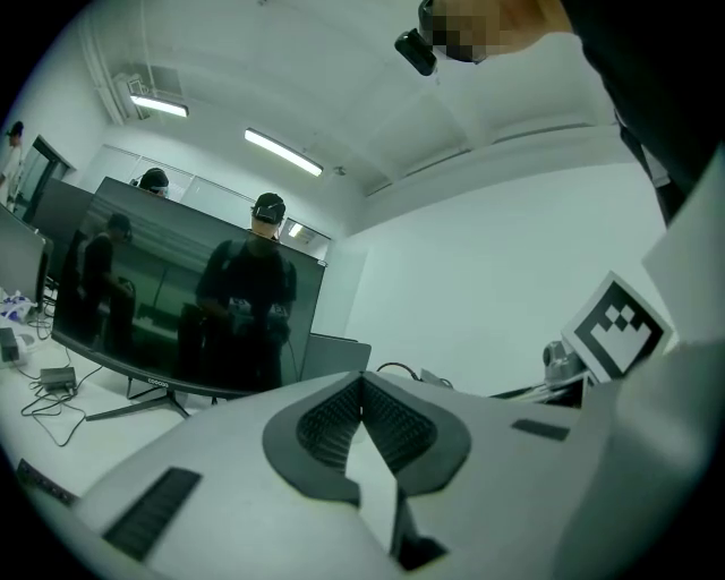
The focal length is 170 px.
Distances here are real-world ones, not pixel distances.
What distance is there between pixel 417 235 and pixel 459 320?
40.64 inches

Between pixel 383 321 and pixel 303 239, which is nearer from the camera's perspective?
pixel 383 321

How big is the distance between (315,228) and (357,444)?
2984 mm

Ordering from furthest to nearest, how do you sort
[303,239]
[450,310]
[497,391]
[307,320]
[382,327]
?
1. [303,239]
2. [382,327]
3. [450,310]
4. [497,391]
5. [307,320]

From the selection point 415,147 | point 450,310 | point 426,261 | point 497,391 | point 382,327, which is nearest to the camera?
point 497,391

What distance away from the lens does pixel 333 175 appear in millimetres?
2201

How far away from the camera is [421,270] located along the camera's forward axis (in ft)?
5.303

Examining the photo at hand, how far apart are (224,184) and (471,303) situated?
11.271 ft

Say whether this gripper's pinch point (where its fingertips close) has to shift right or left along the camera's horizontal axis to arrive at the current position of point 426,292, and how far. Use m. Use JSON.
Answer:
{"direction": "right", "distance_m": 0.577}

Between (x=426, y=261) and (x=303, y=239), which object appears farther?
(x=303, y=239)

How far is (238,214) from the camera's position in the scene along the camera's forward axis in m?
2.101

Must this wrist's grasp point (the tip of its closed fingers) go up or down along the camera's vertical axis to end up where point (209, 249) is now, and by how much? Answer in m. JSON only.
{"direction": "up", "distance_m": 0.131}

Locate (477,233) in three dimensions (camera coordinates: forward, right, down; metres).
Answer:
(1.250, 0.973, -0.462)

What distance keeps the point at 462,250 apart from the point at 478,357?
86.8cm

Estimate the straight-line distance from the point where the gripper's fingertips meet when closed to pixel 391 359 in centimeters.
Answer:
160.6

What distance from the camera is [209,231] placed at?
26.8cm

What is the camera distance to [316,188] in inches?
109.22

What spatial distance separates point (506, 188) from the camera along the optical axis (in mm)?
1094

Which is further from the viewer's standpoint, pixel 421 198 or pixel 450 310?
pixel 421 198

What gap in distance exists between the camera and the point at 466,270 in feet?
4.137

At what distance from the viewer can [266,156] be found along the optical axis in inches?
86.90

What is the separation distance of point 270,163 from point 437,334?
3.402 meters

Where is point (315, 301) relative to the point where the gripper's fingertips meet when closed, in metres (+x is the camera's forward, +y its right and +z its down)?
(0.304, -0.124, -0.020)

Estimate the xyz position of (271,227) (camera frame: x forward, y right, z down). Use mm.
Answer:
(834, -493, -334)

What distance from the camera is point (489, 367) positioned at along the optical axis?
3.016 ft

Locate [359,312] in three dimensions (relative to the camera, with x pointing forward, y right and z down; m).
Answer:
(2.157, -0.034, 0.302)

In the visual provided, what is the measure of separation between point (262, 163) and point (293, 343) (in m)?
3.200
